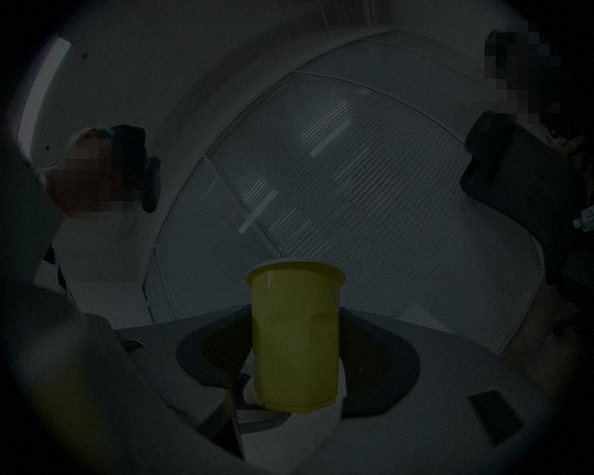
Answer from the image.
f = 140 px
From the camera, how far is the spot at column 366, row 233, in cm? 52 centimeters from the camera.
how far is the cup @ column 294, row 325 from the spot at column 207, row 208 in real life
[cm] About 100 centimeters, straight-line.
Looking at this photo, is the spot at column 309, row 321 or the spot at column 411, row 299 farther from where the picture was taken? The spot at column 411, row 299 is farther.
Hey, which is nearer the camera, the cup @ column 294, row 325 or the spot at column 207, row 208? I'd say the cup @ column 294, row 325.
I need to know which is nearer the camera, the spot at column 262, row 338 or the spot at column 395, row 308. Looks like the spot at column 262, row 338.
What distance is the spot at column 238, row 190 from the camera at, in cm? The spot at column 238, row 190 sits about 75 centimeters away.
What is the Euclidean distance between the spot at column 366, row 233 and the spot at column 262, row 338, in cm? I get 54 centimeters.
